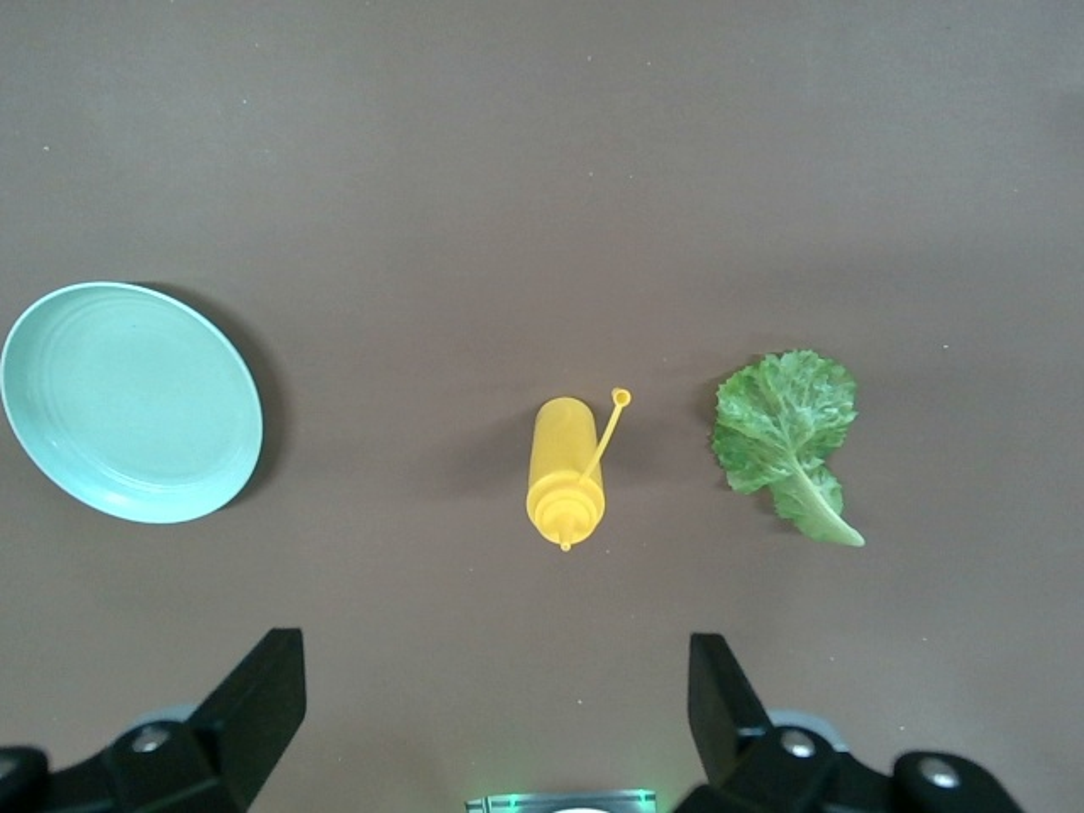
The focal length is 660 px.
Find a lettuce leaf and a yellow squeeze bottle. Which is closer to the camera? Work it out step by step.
Lettuce leaf: pixel (788, 414), depth ≈ 49.9 cm
Yellow squeeze bottle: pixel (566, 498), depth ≈ 38.3 cm
Compare the depths: 38.3 < 49.9
Closer: yellow squeeze bottle
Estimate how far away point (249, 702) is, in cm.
12.2
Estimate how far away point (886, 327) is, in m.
0.497
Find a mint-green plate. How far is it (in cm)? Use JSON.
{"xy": [129, 398], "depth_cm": 51.9}
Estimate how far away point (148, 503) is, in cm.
54.2
